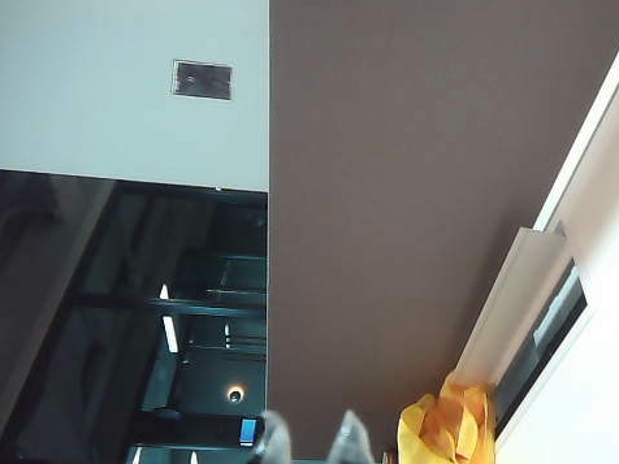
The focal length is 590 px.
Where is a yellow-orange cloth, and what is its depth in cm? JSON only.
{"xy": [445, 432], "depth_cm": 93.7}
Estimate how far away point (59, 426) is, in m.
4.025
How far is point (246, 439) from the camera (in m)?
5.017
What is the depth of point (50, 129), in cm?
229.6
